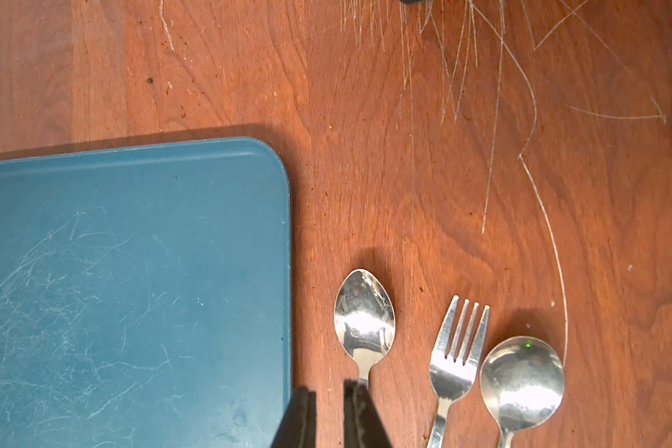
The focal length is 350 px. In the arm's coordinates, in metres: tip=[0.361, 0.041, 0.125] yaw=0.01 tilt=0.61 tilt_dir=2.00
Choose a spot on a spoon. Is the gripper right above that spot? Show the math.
Spoon: pixel (365, 313)
Spot straight below the gripper: (388, 326)
Error right in the image ≈ -0.012 m
Error up in the image ≈ 0.006 m
Image right, in the arm's axes = (cos(yaw), sin(yaw)) = (cos(0.01), sin(0.01)) = (1.000, 0.010)
Image up, in the arm's axes = (-sin(yaw), cos(yaw)) = (-0.010, 1.000)
Move = error right × image right + error up × image up = -0.012 × (1.000, 0.010) + 0.006 × (-0.010, 1.000) = (-0.012, 0.006) m
Goal = tip + move = (0.361, 0.041) + (-0.012, 0.006) = (0.349, 0.047) m
Length of the move = √((-0.012)² + 0.006²) = 0.013 m
Lined up (within 0.02 m)? 0.013 < 0.02, so yes
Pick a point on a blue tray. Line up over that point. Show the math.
Blue tray: pixel (121, 253)
Spot straight below the gripper: (388, 326)
Error right in the image ≈ -0.198 m
Error up in the image ≈ 0.033 m
Image right, in the arm's axes = (cos(yaw), sin(yaw)) = (cos(0.01), sin(0.01)) = (1.000, 0.010)
Image up, in the arm's axes = (-sin(yaw), cos(yaw)) = (-0.010, 1.000)
Move = error right × image right + error up × image up = -0.198 × (1.000, 0.010) + 0.033 × (-0.010, 1.000) = (-0.198, 0.031) m
Goal = tip + move = (0.361, 0.041) + (-0.198, 0.031) = (0.163, 0.072) m
Length of the move = √((-0.198)² + 0.031²) = 0.200 m
Lined up already (within 0.02 m)? 0.200 ≥ 0.02, so no
